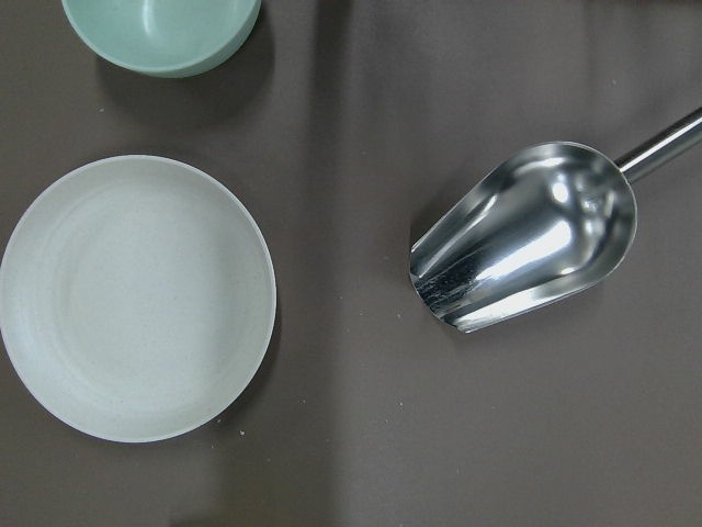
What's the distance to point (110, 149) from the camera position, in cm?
38.1
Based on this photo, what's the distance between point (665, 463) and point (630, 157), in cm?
21.1
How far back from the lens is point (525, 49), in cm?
36.2
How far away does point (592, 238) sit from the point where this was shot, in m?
0.328
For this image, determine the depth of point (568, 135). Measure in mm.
359
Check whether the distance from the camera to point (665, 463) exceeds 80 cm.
no
